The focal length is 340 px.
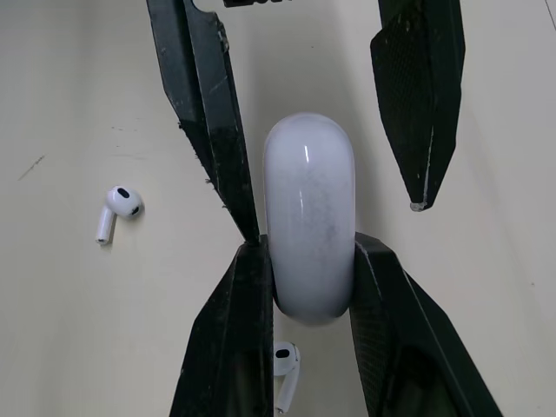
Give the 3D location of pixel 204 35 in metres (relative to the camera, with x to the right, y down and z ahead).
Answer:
(-0.016, -0.038, 0.072)

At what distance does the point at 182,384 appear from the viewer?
5.7cm

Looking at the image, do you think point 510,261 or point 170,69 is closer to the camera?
point 170,69

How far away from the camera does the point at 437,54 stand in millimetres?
81

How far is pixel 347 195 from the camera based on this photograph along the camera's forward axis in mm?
79

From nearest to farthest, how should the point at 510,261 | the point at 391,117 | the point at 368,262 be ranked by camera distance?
1. the point at 368,262
2. the point at 391,117
3. the point at 510,261

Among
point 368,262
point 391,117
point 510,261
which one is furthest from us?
point 510,261

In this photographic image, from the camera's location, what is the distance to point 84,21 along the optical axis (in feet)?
0.67

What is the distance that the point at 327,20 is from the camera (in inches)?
8.77

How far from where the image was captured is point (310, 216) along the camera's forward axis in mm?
75

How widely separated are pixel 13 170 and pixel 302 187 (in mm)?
179

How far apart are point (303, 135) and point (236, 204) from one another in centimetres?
2.3

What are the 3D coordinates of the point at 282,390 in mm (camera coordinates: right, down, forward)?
(1, 81, 151)

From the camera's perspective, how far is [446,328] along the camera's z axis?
0.06 m

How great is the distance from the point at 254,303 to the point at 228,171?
3.1 cm

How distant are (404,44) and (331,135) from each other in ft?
0.11

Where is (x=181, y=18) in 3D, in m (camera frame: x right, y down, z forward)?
(-0.021, -0.041, 0.072)

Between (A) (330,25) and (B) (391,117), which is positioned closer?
(B) (391,117)

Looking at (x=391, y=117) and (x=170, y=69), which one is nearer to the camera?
(x=170, y=69)

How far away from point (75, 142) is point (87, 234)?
53mm

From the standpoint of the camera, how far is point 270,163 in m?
0.08

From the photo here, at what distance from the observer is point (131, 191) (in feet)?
0.57

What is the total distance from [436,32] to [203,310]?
0.271ft
